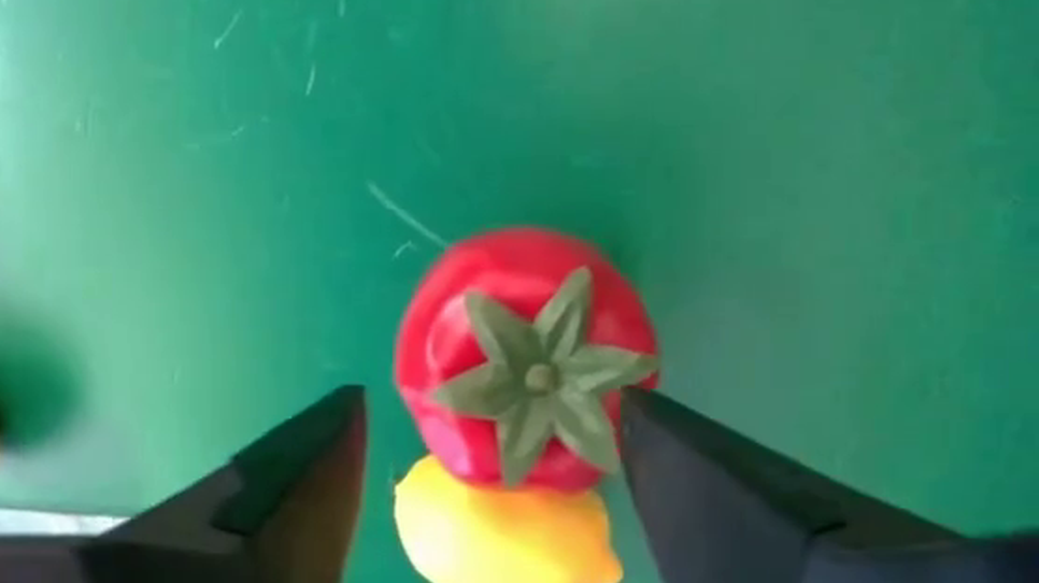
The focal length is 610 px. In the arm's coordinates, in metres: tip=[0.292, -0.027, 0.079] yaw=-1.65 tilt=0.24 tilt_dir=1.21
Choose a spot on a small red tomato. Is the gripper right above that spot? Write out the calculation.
Small red tomato: at (526, 342)
Where the gripper would land: (511, 388)
Error right in the image: about 0.002 m
Error up in the image: about 0.008 m
Image right, in the arm's axes = (cos(yaw), sin(yaw)) = (cos(-1.65), sin(-1.65)) = (-0.079, -0.997)
Image up, in the arm's axes = (-sin(yaw), cos(yaw)) = (0.997, -0.079)
Move = error right * image right + error up * image up = 0.002 * (-0.079, -0.997) + 0.008 * (0.997, -0.079) = (0.008, -0.003) m
New position = tip + move = (0.292, -0.027) + (0.008, -0.003) = (0.300, -0.030) m
Length of the move = sqrt(0.008^2 + (-0.003)^2) = 0.009 m
Lined up (within 0.02 m)? 0.009 < 0.02, so yes
